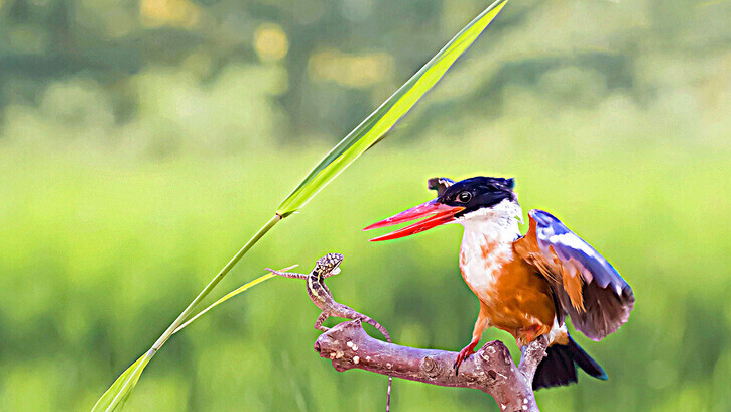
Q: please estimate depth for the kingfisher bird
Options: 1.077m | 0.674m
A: 0.674m
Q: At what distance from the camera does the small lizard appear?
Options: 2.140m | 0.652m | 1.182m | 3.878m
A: 0.652m
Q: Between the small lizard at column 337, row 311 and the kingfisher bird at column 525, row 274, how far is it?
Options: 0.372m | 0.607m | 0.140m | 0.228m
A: 0.140m
